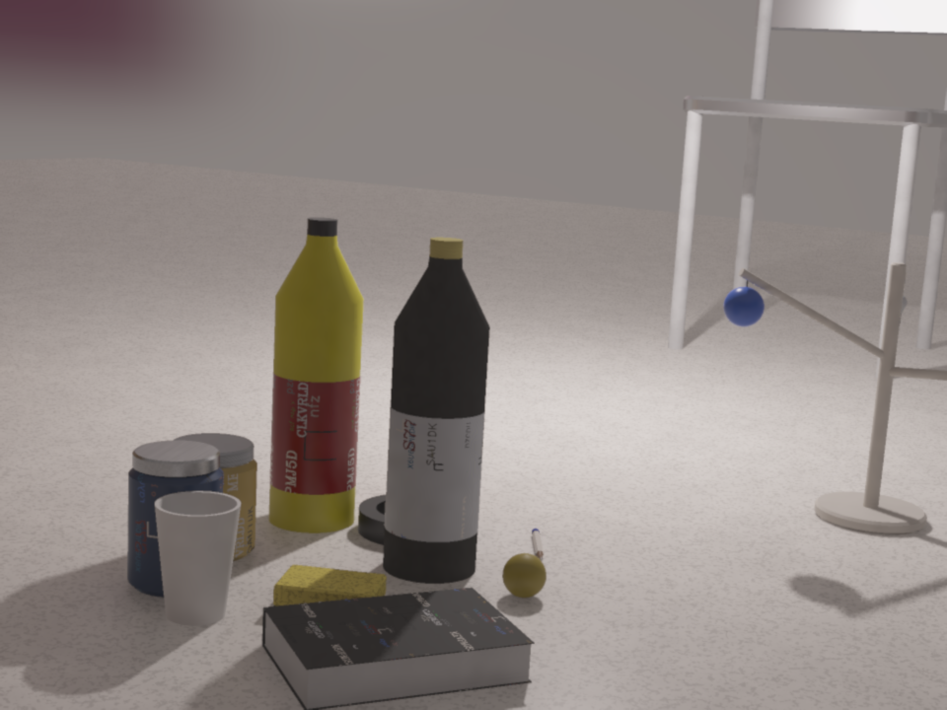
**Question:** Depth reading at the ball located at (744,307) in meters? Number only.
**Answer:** 1.44

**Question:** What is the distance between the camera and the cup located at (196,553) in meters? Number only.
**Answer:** 1.11

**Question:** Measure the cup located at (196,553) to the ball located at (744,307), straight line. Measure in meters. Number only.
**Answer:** 0.64

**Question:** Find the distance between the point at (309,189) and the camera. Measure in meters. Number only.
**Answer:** 5.88

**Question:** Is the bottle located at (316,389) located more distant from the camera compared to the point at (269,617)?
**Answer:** Yes.

